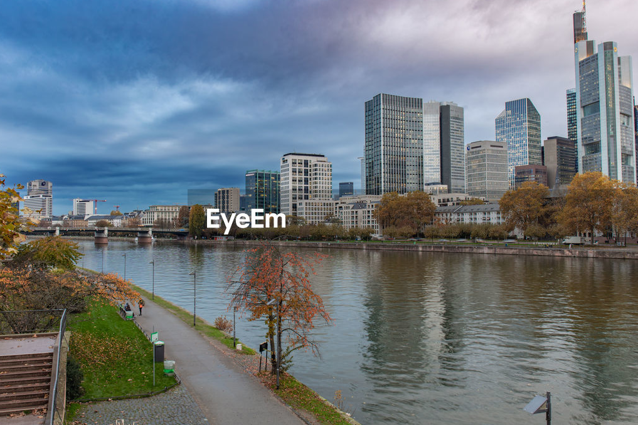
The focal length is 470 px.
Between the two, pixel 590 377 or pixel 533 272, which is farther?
pixel 533 272

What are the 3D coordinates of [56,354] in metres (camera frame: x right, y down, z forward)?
(-10.54, 5.71, 18.56)

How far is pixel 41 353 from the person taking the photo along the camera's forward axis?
1890 cm

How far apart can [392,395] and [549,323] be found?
2066 centimetres

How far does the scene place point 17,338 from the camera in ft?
71.2

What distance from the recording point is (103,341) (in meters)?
26.5

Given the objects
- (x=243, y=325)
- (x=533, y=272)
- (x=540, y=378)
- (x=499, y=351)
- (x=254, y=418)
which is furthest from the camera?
(x=533, y=272)

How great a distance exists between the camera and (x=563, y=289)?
180 feet

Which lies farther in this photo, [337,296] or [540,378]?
[337,296]

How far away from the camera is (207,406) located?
57.7 feet

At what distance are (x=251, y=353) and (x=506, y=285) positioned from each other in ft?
138

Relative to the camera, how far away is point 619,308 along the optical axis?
42.9 m

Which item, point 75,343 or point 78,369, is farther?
point 75,343

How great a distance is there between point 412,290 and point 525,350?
86.7 ft

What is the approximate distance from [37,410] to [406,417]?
543 inches

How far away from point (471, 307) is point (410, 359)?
18837mm

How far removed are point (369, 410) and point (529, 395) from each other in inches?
300

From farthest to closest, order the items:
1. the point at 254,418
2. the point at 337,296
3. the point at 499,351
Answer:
the point at 337,296
the point at 499,351
the point at 254,418

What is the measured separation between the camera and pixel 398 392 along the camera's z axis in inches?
869

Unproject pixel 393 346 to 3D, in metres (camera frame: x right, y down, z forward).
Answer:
(4.73, 8.57, 29.93)

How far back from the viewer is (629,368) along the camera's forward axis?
25842 mm

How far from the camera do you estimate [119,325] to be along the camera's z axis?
3221 centimetres

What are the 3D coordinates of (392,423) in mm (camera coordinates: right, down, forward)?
(2907, 8390, 18651)
